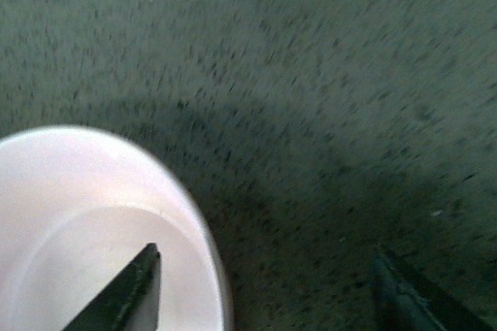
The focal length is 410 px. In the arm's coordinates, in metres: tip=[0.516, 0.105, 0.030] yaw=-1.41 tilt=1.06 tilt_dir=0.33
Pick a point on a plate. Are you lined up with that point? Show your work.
Plate: at (28, 229)
Where the gripper would land, going straight down: (287, 290)
Gap right in the image ≈ -0.094 m
Gap up in the image ≈ 0.023 m
Image right, in the arm's axes = (cos(yaw), sin(yaw)) = (cos(-1.41), sin(-1.41)) = (0.160, -0.987)
Image up, in the arm's axes = (-sin(yaw), cos(yaw)) = (0.987, 0.160)
Move = gap right × image right + gap up × image up = -0.094 × (0.160, -0.987) + 0.023 × (0.987, 0.160) = (0.008, 0.096) m
Target = tip + move = (0.516, 0.105) + (0.008, 0.096) = (0.524, 0.201) m
Length of the move = √(0.008² + 0.096²) = 0.096 m
Lined up (within 0.02 m)? 0.096 ≥ 0.02, so no
